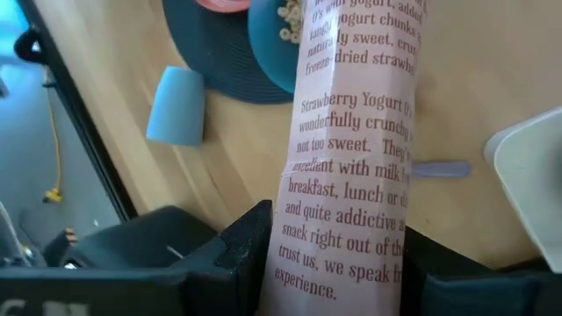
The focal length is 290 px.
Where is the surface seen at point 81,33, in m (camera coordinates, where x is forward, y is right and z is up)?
(0.533, -0.384, 0.241)

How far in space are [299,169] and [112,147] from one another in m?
0.565

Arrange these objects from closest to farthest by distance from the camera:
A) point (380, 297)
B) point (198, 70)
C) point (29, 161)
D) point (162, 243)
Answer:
1. point (380, 297)
2. point (162, 243)
3. point (198, 70)
4. point (29, 161)

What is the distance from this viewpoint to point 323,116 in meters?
0.071

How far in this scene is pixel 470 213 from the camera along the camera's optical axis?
30.9 centimetres

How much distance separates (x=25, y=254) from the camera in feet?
7.871

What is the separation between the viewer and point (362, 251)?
0.063m

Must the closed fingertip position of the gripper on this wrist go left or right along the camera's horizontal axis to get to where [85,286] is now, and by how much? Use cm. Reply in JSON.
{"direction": "left", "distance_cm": 3.6}

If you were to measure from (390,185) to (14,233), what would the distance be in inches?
138.22

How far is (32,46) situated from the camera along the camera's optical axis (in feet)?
1.870

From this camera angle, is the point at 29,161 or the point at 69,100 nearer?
the point at 69,100

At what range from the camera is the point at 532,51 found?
0.893 feet

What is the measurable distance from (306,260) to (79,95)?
0.654 metres

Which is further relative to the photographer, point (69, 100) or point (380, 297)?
point (69, 100)

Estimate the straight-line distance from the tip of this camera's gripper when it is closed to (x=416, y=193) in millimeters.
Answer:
263

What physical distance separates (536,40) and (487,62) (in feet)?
0.134

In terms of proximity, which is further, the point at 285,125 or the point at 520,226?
the point at 285,125

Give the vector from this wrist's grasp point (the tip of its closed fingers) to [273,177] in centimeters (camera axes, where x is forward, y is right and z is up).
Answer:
(29.1, -2.4, -0.4)

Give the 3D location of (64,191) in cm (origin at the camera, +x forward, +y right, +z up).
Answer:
(216.5, -168.7, -23.7)

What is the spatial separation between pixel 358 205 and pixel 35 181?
10.035 ft

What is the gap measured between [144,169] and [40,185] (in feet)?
8.162

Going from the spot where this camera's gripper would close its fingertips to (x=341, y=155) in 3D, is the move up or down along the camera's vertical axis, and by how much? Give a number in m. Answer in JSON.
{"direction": "up", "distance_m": 0.020}

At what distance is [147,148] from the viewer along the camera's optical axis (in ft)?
1.631

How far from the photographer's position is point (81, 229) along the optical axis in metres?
2.125

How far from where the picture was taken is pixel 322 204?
0.219 feet

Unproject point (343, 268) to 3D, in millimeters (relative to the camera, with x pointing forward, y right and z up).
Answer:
(63, 13, -24)

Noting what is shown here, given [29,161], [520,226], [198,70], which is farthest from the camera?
[29,161]
